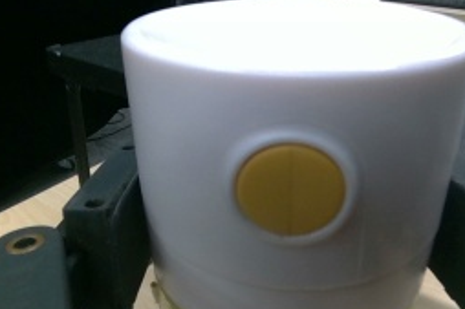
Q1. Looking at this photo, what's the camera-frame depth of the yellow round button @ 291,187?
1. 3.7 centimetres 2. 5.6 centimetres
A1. 2.

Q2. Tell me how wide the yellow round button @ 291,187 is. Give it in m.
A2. 0.015 metres

